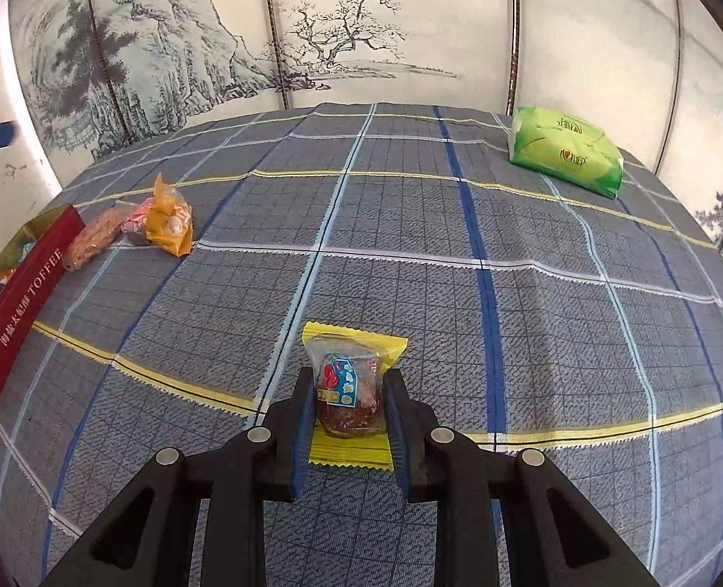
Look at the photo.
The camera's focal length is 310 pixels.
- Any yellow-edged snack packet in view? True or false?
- true
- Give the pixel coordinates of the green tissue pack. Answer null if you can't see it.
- x=566, y=150
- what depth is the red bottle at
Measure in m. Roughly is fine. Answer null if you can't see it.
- null
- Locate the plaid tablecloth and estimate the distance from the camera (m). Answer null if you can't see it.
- x=447, y=284, 0.17 meters
